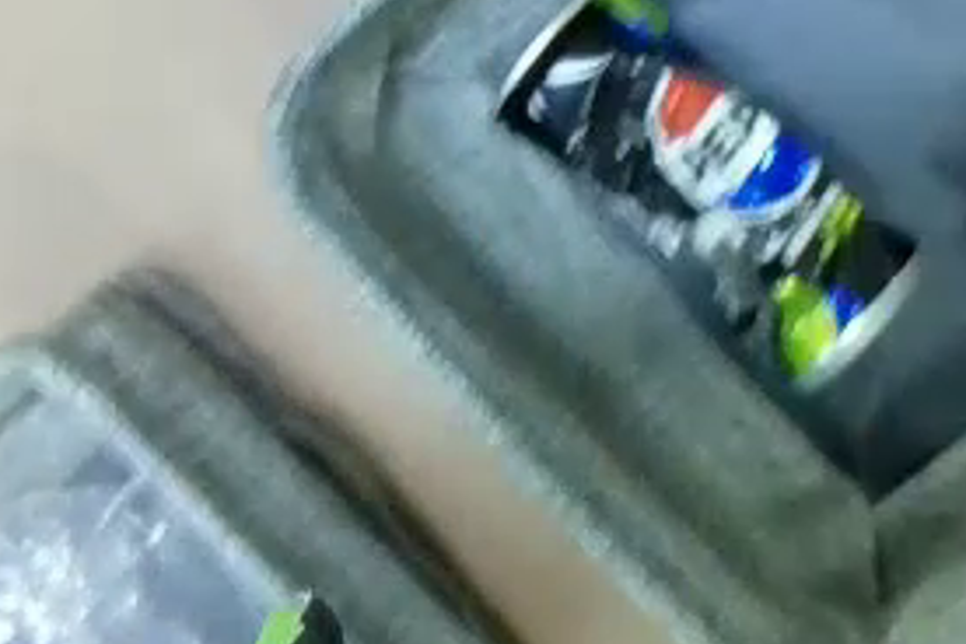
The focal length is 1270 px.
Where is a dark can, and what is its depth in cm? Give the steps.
Pixel: (733, 197)
Endpoints: (547, 28), (870, 333)
Size in pixels = sqrt((870 - 547)^2 + (333 - 28)^2) = 444 px
True size: about 10.7 cm
Depth = focal length * true size / size in pixels = 1270 * 10.7 / 444 = 30.6 cm
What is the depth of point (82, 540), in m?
0.396
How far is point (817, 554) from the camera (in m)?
0.357
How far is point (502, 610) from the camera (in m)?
0.391
